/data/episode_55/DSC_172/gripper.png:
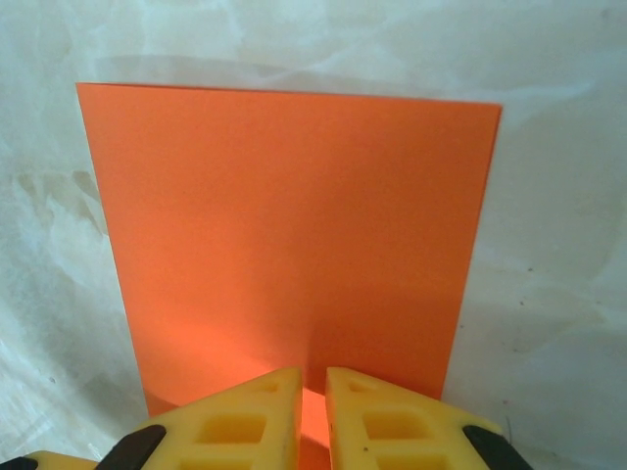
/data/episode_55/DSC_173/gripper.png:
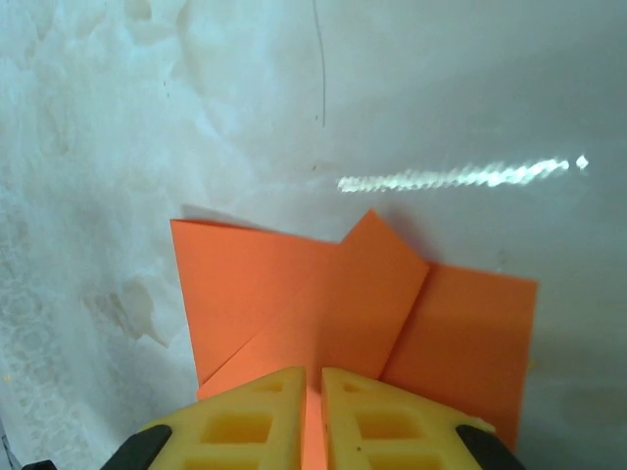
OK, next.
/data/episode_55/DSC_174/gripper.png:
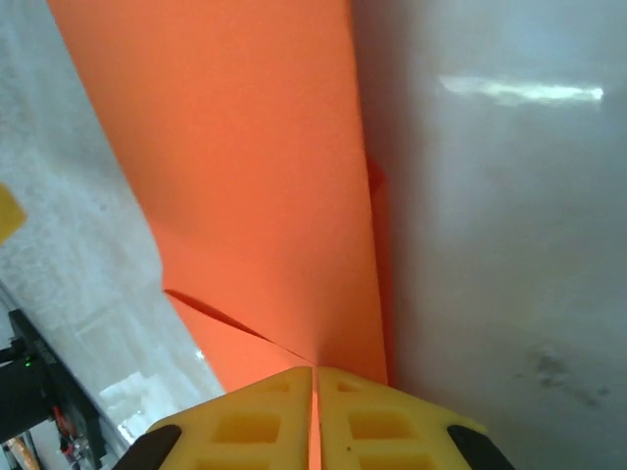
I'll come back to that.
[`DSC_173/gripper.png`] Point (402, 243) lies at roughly 7 cm from the camera.
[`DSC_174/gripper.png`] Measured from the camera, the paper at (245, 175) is 9 cm away.
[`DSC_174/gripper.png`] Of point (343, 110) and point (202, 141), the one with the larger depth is point (202, 141).
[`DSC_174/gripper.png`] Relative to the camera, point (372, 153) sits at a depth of 7 cm.
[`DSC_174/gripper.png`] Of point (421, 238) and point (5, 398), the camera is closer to point (421, 238).
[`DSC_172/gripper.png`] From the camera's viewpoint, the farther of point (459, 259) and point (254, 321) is point (254, 321).
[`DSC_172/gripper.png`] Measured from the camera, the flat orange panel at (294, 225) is 8 cm away.
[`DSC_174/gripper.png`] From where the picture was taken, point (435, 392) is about 8 cm away.
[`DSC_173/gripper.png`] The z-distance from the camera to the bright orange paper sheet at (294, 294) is 9 cm.
